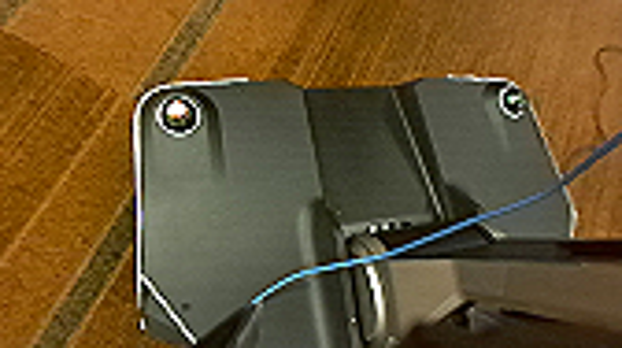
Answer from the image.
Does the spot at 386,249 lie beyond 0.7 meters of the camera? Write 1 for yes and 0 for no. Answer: 0
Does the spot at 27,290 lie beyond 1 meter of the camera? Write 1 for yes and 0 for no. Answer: 0
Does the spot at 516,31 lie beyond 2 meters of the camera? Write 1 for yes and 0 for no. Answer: 0
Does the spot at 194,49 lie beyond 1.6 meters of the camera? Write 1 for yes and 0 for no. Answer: 0
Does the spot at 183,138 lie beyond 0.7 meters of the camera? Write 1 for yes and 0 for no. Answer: 0
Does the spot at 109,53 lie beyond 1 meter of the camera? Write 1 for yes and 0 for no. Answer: 0
